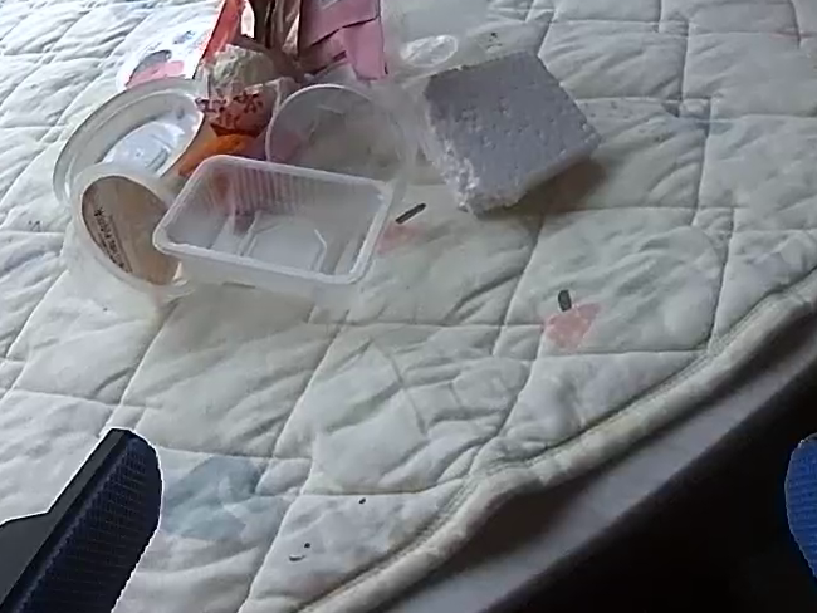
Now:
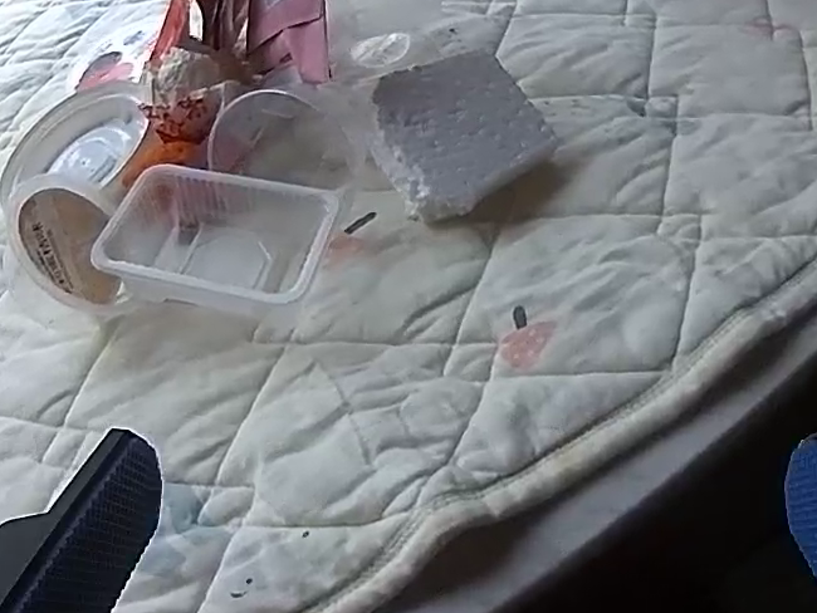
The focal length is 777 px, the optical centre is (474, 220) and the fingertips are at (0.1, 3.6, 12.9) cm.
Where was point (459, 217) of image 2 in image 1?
[506, 208]
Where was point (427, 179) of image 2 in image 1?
[477, 171]
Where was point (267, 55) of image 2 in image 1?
[319, 54]
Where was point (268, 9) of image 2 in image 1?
[322, 9]
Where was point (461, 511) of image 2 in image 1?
[512, 478]
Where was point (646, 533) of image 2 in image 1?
[684, 502]
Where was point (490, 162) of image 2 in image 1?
[535, 157]
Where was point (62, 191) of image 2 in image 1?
[121, 179]
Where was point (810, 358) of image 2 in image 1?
out of view
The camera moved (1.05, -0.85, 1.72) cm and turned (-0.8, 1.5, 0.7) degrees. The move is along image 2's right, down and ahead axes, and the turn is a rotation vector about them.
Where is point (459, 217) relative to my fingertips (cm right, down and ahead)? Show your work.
Same point in image 1: (506, 208)
Lens distortion: small
Without the rotation = (506, 208) rotated by (0.8, -1.5, -0.7) degrees = (485, 197)
Shift in x = 485 - 459 = 26 px
Pixels from centre = 485 - 474 = 11 px
Depth = (focal length * move right - pixels from centre * move ahead) / shift = (777 * 1.05 - 11 * 1.72) / 26 = (815.85 - 18.92) / 26 = 796.93 / 26 = 30.7 cm
Right of the camera = (x - centre x) * depth / focal length = (459 - 474) * 30.7 / 777 = -0.6 cm
Down from the camera = (y - centre y) * depth / focal length = (217 - 220) * 30.7 / 777 = -0.1 cm
From the fingertips = (right, down, depth) - fingertips = (-0.6, -0.1, 30.7) - (0.1, 3.6, 12.9) = (-0.7, -3.7, 17.8) cm
Between the fingers? no
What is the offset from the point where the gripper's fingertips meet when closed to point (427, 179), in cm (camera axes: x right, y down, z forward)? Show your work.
Same point in image 1: (477, 171)
Lens distortion: small
Without the rotation = (477, 171) rotated by (0.8, -1.5, -0.7) degrees = (456, 160)
Shift in x = 456 - 427 = 29 px
Pixels from centre = 456 - 474 = -18 px
Depth = (focal length * move right - pixels from centre * move ahead) / shift = (777 * 1.05 - (-18) * 1.72) / 29 = (815.85 - (-30.96)) / 29 = 846.81 / 29 = 29.2 cm
Right of the camera = (x - centre x) * depth / focal length = (427 - 474) * 29.2 / 777 = -1.8 cm
Down from the camera = (y - centre y) * depth / focal length = (179 - 220) * 29.2 / 777 = -1.5 cm
From the fingertips = (right, down, depth) - fingertips = (-1.8, -1.5, 29.2) - (0.1, 3.6, 12.9) = (-1.9, -5.1, 16.3) cm
Between the fingers? no
